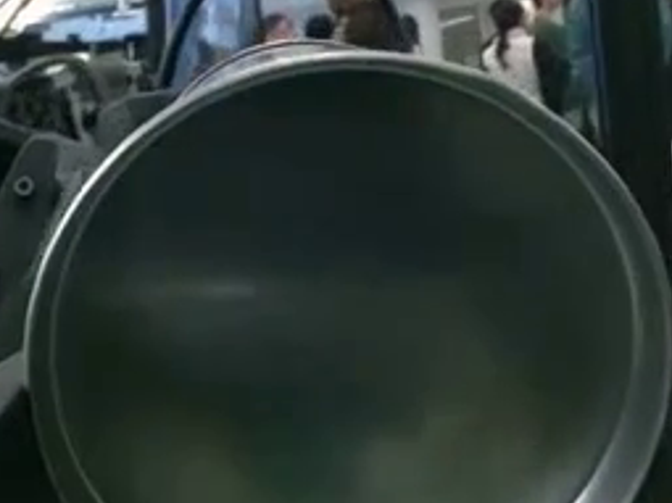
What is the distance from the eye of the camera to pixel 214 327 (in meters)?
0.091

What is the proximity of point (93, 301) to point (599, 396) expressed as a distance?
0.177ft

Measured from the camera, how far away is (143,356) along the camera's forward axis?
0.293 feet

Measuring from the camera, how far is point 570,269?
9.1 centimetres

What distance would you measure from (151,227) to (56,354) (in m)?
0.016

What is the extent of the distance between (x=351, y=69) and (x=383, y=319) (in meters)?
0.027

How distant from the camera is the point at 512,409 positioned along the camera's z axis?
9.4cm

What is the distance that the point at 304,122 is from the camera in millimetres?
86

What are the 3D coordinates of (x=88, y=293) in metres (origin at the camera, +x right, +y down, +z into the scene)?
(-0.026, 0.004, 0.087)

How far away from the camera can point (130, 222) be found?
86 millimetres

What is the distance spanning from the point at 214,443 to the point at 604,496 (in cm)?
4.1

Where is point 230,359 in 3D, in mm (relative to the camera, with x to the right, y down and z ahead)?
(-12, 12, 92)

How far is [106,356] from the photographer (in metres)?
0.088

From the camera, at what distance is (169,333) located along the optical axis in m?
0.090

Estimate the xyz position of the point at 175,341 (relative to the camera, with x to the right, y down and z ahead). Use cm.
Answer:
(-1.7, 1.0, 9.0)

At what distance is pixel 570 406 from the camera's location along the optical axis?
0.093 metres
